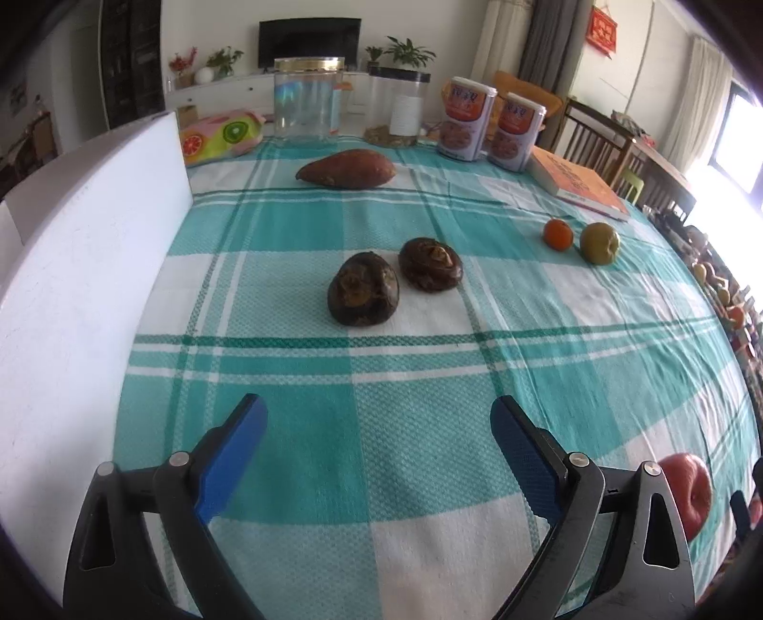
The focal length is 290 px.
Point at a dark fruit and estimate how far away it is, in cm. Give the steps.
Location: (364, 294)
Endpoints: (363, 252), (363, 325)
Span in pixels = 325 - 252 = 73 px
True span ≈ 4.2 cm
Depth = focal length × true span / span in pixels = 290 × 4.2 / 73 = 16.7 cm
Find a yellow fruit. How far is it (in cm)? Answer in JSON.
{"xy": [600, 240], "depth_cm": 23.6}
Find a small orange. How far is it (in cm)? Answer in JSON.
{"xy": [557, 235], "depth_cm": 25.0}
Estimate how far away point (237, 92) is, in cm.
175.7
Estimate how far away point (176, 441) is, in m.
0.113
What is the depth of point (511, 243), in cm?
24.9
